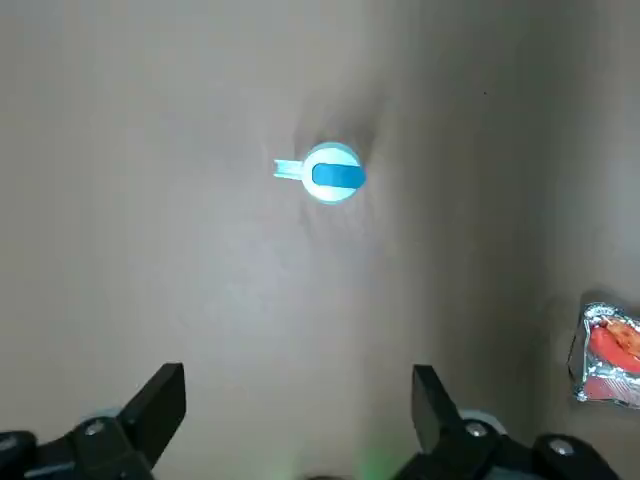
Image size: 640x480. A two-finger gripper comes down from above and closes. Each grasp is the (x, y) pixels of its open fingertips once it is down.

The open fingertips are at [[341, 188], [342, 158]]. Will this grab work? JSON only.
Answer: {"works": false, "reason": "too_narrow"}

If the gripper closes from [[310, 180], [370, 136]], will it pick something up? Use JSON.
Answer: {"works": false, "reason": "finger_hits_object"}

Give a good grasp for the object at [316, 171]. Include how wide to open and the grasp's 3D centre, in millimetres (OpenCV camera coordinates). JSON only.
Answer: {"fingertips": [[294, 157], [370, 188]], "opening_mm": 88, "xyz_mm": [12, -78, 418]}

